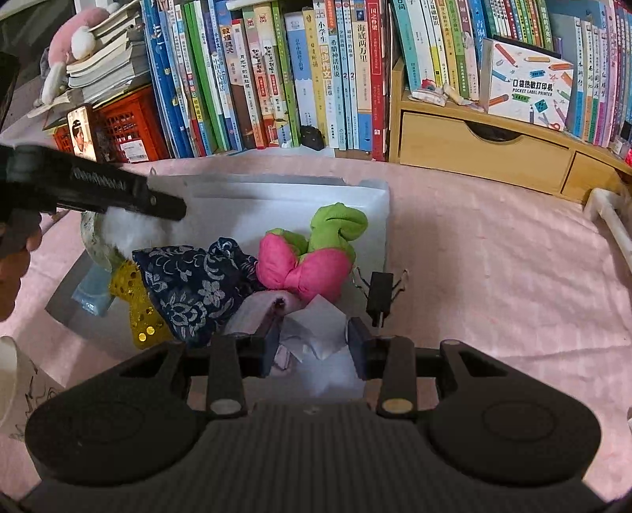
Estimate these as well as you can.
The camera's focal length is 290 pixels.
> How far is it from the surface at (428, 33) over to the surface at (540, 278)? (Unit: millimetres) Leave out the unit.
318
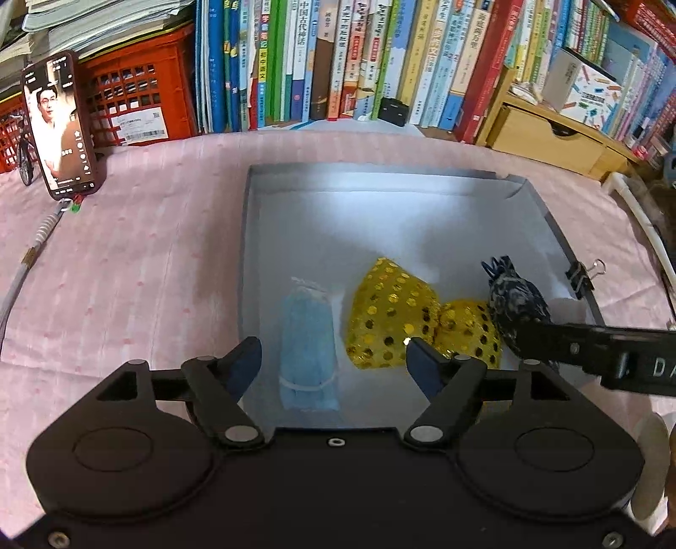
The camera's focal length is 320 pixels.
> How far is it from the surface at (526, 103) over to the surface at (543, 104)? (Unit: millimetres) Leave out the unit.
50
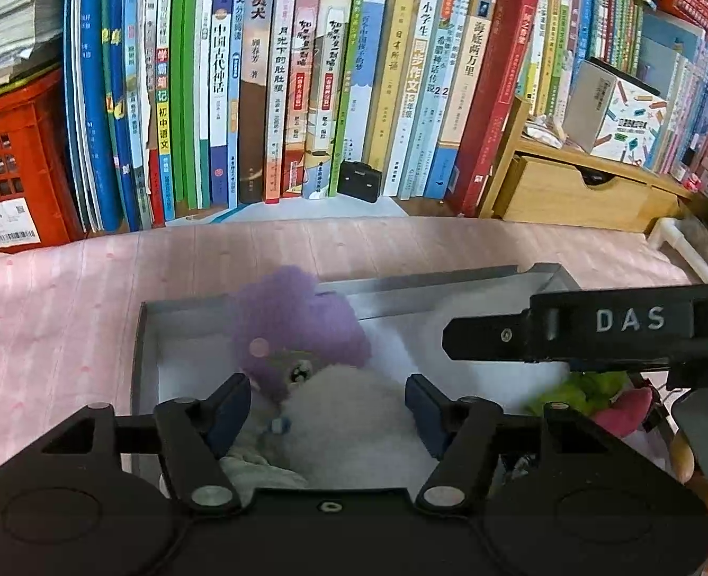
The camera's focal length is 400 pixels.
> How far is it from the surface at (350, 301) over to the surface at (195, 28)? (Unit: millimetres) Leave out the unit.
214
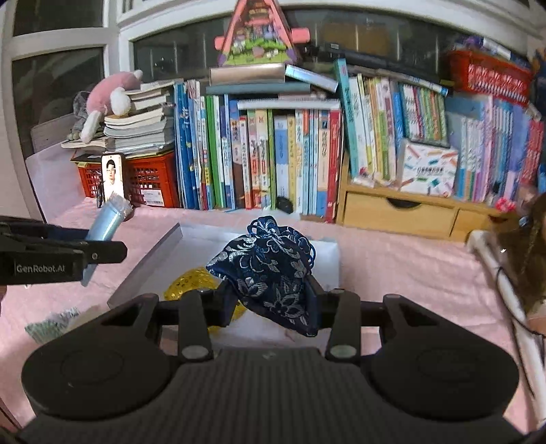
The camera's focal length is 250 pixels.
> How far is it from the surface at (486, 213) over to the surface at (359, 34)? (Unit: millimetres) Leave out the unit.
555
